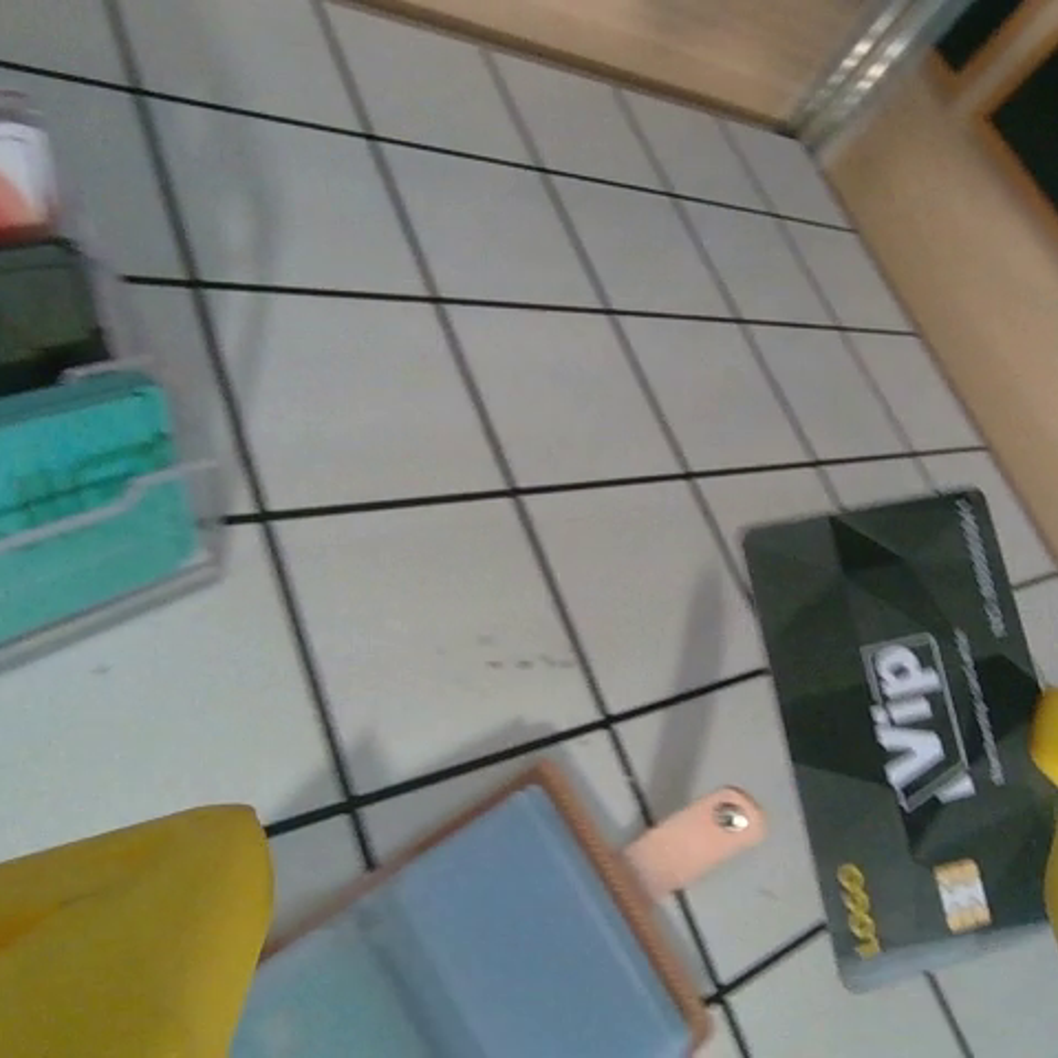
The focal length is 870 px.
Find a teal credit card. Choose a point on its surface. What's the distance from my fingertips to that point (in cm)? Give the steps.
Where the fingertips would meet: at (656, 851), depth ≈ 9.4 cm
Teal credit card: at (67, 512), depth ≈ 22.6 cm
Ahead = object depth - fingertip depth = 22.6 - 9.4 = 13.2 cm
Right of the fingertips ≈ -15.2 cm
Down from the fingertips ≈ -4.0 cm
Total distance = sqrt(ahead^2 + right^2 + down^2) = sqrt(13.2^2 + (-15.2)^2 + (-4.0)^2) = 20.5 cm
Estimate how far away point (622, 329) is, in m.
0.449
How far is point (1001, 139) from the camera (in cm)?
64.0
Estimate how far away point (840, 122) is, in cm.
72.4
